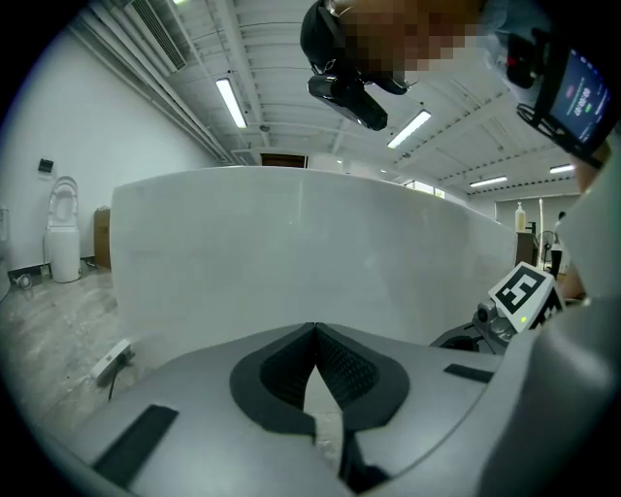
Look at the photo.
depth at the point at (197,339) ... 8.9 inches
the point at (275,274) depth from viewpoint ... 9.1 inches
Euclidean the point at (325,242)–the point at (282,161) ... 181.7 inches
